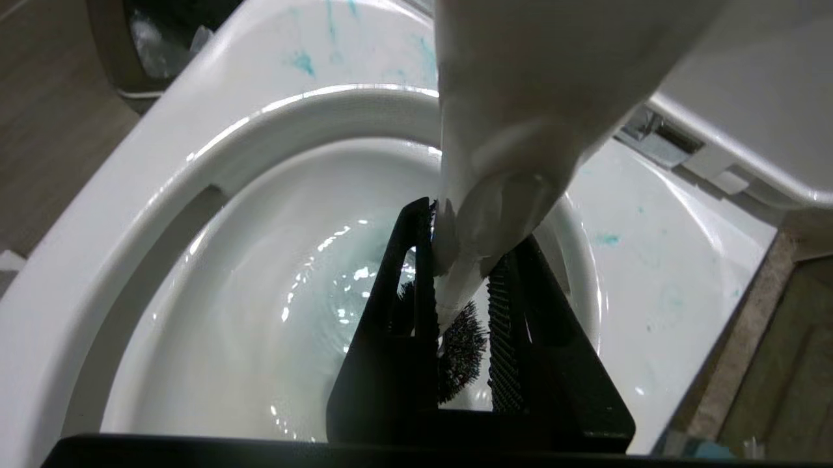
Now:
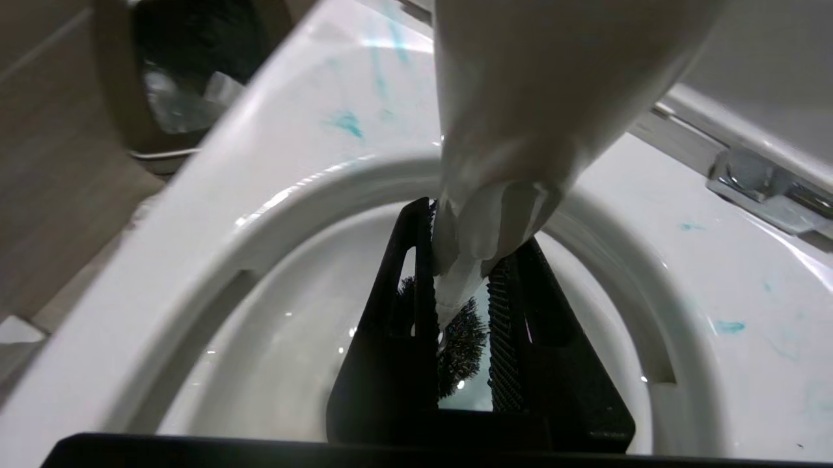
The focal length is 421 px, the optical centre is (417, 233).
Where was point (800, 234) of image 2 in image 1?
[672, 168]
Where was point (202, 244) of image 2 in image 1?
[177, 157]
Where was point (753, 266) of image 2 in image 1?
[632, 194]
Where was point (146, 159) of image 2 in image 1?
[133, 99]
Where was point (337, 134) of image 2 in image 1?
[293, 72]
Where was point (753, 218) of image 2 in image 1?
[638, 156]
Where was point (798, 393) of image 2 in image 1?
[655, 293]
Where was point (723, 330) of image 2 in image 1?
[601, 242]
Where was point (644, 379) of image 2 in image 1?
hidden
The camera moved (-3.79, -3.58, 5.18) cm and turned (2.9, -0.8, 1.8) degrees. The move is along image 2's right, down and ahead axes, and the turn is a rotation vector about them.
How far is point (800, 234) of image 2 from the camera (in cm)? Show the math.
Same point in image 1: (672, 168)
Lens distortion: small
With the camera's turn undone = (672, 168) rotated by (-2.9, 0.8, -1.8) degrees = (676, 181)
Shift in x = 676 - 800 = -124 px
Pixels from centre = 676 - 417 = 259 px
Depth = (focal length * move right - pixels from centre * move ahead) / shift = (421 * (-3.79) - 259 * 5.18) / (-124) = (-1595.59 - 1341.62) / (-124) = -2937.21 / (-124) = 23.7 cm
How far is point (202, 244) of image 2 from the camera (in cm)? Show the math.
Same point in image 1: (177, 157)
Lens distortion: small
With the camera's turn undone = (177, 157) rotated by (-2.9, 0.8, -1.8) degrees = (185, 187)
Shift in y = 187 - 244 = -57 px
Pixels from centre = 187 - 233 = -46 px
Depth = (focal length * move down - pixels from centre * move ahead) / shift = (421 * (-3.58) - (-46) * 5.18) / (-57) = (-1507.18 - (-238.28)) / (-57) = -1268.9 / (-57) = 22.3 cm
